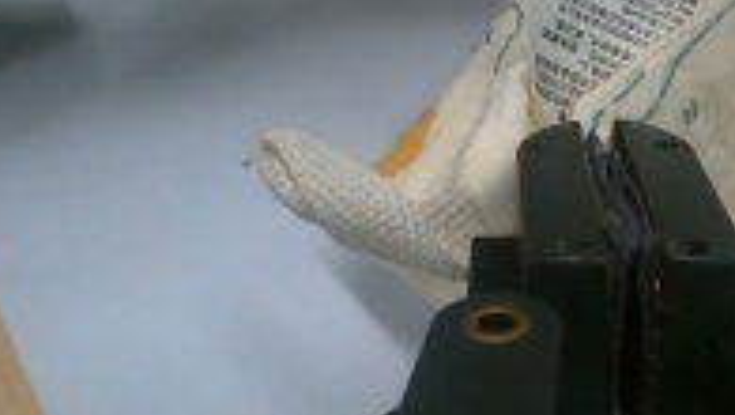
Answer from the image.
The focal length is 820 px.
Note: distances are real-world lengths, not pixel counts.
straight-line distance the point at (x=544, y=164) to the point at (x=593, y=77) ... 1.7 inches
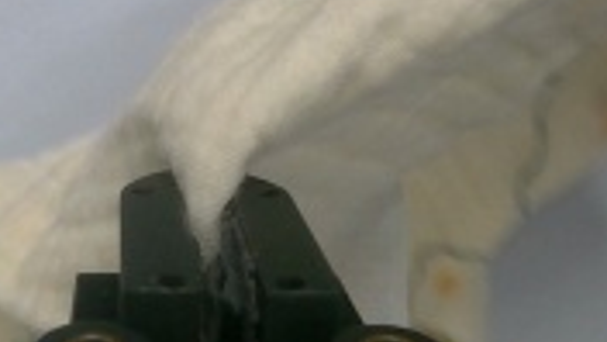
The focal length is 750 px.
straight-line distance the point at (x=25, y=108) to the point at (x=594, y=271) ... 7.9 inches
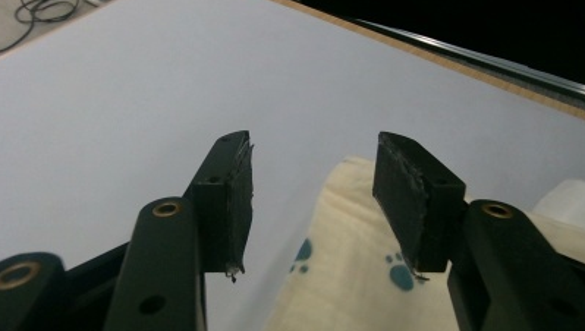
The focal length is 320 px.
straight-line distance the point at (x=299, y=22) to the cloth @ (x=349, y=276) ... 8.2 inches
